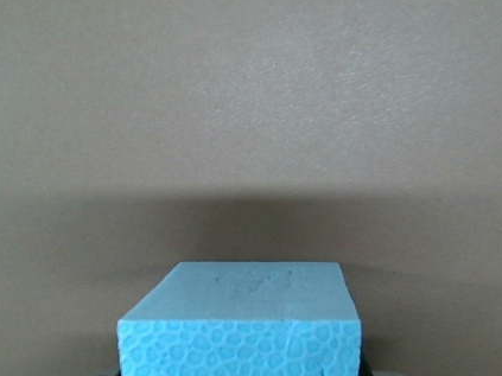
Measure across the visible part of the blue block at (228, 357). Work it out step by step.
Real size ≈ 5.7 cm
Edge pixels: (120, 357), (358, 357)
Apparent size = 358 - 120 = 238 px
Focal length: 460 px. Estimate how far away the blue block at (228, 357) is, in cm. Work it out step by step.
Distance from the camera = focal length · real size / apparent size = 460 · 5.7 / 238 = 11.0 cm
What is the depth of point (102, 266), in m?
0.16
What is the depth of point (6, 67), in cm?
15.4
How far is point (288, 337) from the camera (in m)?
0.11
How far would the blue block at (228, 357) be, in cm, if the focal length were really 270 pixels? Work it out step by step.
Distance from the camera = focal length · real size / apparent size = 270 · 5.7 / 238 = 6.5 cm
